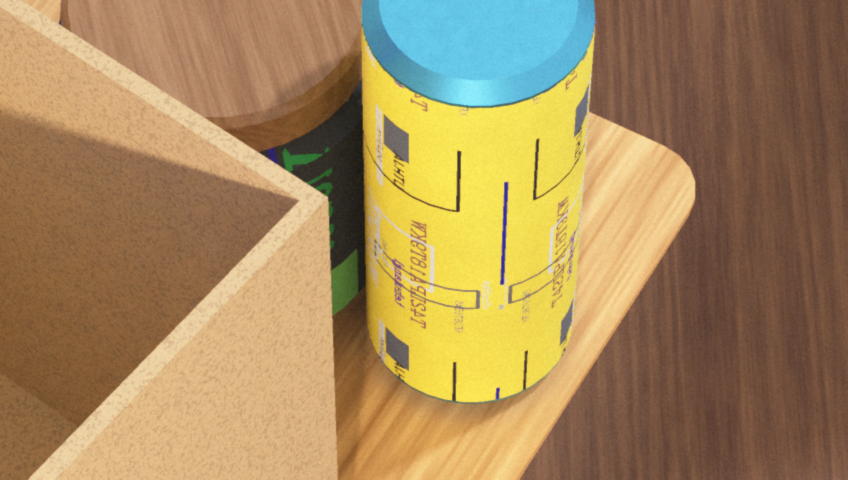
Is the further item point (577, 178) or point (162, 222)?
point (577, 178)

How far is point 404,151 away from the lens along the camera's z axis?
2.540 ft

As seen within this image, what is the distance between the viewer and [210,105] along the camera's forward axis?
2.592ft

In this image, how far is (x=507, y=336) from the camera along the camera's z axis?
2.725 feet

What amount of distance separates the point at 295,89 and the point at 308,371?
90 millimetres

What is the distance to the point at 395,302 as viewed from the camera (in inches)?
32.67

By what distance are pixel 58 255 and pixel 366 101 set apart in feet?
0.263

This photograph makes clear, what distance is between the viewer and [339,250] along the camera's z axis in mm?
845

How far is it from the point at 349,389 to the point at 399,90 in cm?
12.7

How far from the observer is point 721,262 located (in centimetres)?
178.5

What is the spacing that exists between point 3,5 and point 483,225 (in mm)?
135

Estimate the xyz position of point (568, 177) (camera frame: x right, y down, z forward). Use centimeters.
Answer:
(3.4, -1.5, 79.2)

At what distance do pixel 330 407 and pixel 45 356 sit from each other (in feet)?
0.358

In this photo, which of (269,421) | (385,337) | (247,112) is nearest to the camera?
(269,421)

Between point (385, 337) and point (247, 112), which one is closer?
point (247, 112)

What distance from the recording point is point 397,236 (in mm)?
805

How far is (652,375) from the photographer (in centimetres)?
174.5

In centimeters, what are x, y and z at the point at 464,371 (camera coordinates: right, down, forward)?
(1.0, 3.3, 84.1)

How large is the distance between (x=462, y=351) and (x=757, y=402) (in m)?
0.919

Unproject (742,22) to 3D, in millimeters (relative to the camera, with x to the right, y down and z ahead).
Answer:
(177, -121, 1876)

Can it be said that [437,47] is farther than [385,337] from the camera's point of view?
No

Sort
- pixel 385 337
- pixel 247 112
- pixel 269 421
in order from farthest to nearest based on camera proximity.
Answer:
pixel 385 337 > pixel 247 112 > pixel 269 421

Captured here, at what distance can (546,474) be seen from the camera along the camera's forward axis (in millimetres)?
1712
